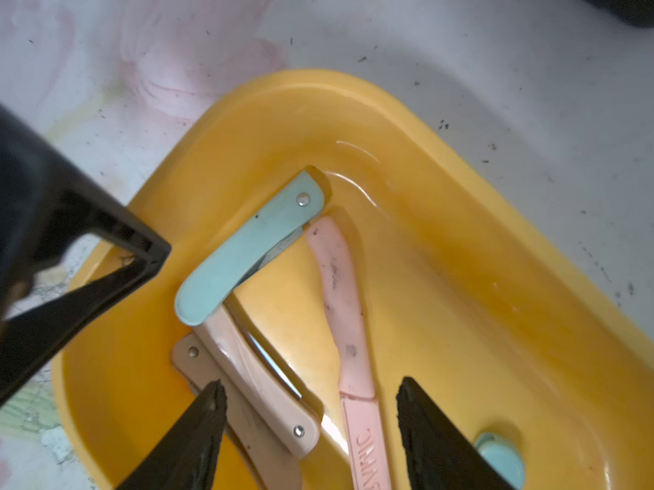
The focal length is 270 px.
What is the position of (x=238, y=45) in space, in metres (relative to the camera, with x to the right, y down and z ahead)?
(-0.051, -0.107, 0.153)

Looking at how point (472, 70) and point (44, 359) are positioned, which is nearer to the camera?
point (44, 359)

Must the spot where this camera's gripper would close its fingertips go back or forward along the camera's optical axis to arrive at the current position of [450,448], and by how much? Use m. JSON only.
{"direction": "back", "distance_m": 0.027}

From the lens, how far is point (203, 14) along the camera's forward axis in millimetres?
154

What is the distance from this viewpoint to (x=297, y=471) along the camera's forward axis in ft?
0.477

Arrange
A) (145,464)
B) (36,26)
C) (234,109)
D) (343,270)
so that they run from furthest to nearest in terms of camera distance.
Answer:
(36,26) > (343,270) > (234,109) > (145,464)

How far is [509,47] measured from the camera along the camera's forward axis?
14.1 centimetres

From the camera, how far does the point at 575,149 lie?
0.140 metres

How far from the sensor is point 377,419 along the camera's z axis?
0.143 metres

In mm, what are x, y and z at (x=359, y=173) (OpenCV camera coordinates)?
(16, -34, 142)

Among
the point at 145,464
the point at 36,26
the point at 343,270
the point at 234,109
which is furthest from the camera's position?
the point at 36,26

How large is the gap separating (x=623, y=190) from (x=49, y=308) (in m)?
0.231

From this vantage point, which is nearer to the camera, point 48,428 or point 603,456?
point 603,456

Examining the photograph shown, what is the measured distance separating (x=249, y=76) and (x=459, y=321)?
0.551ft

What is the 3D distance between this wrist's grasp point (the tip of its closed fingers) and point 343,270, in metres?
0.059

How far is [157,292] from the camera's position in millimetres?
132

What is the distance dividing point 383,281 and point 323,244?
38mm

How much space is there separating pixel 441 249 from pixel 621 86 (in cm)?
10.7

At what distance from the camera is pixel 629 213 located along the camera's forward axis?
0.138m

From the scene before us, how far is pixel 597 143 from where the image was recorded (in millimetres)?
138

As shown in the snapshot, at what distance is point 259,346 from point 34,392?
0.170 meters

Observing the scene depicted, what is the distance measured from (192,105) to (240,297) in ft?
0.360

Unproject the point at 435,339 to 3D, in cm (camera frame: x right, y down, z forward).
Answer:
(5.5, 4.5, 14.6)

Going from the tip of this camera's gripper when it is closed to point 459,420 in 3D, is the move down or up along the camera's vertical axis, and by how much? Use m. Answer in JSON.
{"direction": "down", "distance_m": 0.034}

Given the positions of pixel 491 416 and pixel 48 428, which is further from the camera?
pixel 48 428

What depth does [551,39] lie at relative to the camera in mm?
139

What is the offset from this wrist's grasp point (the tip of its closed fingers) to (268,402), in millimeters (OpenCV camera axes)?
(-25, 29, 50)
